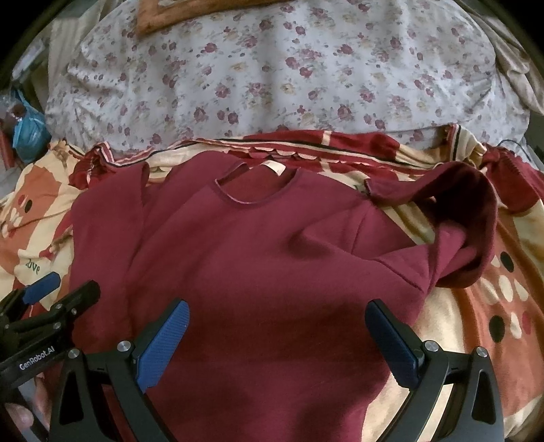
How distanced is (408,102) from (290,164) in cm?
26.9

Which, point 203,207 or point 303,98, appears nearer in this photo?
point 203,207

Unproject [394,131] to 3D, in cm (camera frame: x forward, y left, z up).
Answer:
(29.2, -21.7, 19.6)

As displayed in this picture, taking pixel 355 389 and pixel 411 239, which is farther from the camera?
pixel 411 239

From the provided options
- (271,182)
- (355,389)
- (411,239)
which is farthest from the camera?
(271,182)

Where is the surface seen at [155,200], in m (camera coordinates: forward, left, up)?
(0.231, 0.149, 0.051)

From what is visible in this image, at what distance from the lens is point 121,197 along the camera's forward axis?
21.0 cm

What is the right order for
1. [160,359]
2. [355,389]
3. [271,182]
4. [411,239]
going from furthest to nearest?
[271,182], [411,239], [355,389], [160,359]

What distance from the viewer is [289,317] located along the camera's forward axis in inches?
5.21

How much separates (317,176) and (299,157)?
79 millimetres

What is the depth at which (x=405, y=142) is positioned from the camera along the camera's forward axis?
0.30m

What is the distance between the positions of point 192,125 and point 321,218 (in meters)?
0.30

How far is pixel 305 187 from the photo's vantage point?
0.25 metres

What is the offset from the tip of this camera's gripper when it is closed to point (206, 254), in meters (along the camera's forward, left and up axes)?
(0.057, 0.064, 0.024)

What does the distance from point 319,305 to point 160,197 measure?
0.733ft

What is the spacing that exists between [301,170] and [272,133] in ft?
0.36

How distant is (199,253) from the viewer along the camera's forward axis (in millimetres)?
187

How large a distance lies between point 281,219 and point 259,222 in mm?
23

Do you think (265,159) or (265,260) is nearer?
(265,260)

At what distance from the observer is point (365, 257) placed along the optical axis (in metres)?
0.18

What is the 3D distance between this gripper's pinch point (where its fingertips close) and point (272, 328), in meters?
0.02

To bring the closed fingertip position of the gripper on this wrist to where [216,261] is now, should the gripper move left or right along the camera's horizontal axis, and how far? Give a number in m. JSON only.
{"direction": "left", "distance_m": 0.052}

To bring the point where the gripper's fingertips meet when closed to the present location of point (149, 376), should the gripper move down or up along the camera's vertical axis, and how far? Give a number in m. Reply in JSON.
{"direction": "down", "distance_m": 0.018}

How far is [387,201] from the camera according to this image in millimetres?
212

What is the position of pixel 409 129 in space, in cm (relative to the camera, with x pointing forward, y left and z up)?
(28.4, -24.9, 20.4)

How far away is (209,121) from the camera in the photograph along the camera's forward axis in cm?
32.5

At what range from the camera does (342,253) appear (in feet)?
0.50
